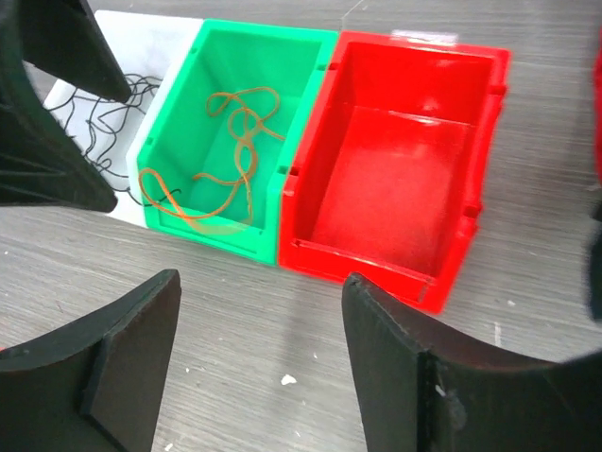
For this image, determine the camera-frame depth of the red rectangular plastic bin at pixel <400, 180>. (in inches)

13.7 in, roughly.

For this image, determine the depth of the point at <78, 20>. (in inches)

8.8 in, roughly.

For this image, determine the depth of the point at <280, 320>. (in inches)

12.8 in, roughly.

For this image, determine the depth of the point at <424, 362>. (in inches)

3.0 in, roughly.

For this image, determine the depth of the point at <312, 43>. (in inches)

12.7 in, roughly.

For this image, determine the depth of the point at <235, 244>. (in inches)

12.5 in, roughly.

